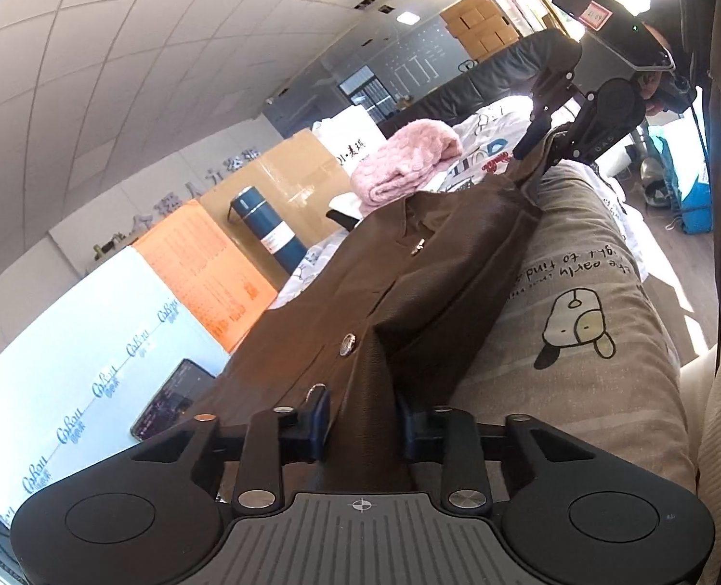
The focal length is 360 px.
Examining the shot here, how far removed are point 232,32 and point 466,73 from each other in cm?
237.5

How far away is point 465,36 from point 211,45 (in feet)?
8.481

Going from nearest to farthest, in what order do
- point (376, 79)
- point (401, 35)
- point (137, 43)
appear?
1. point (137, 43)
2. point (401, 35)
3. point (376, 79)

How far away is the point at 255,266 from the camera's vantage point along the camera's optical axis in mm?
714

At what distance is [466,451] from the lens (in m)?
0.075

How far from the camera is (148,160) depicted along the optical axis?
149.57 inches

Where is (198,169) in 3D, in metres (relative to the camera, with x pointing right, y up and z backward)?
(-2.288, 1.767, -4.532)

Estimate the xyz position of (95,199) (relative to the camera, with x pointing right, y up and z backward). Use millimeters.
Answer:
(-3126, 1128, -3297)

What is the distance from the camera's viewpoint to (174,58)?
229.1 cm

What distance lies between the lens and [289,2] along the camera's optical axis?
262.8cm

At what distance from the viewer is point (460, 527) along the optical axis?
5.0cm

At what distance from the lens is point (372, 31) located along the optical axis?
450.3cm

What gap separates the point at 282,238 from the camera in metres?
0.688

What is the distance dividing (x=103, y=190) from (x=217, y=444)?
182.84 inches

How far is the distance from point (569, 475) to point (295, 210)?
0.811 m

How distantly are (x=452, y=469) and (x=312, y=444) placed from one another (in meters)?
0.040

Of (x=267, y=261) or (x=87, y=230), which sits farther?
(x=87, y=230)

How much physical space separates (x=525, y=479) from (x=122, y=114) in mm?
3621

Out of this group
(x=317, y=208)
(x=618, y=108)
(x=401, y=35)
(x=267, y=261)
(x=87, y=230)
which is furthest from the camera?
(x=401, y=35)

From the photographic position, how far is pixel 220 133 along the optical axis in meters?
4.954

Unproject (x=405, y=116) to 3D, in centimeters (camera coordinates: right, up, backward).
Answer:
(25.6, 102.3, -189.7)

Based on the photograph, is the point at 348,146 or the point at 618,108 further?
the point at 348,146

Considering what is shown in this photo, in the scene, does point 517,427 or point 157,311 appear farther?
point 157,311
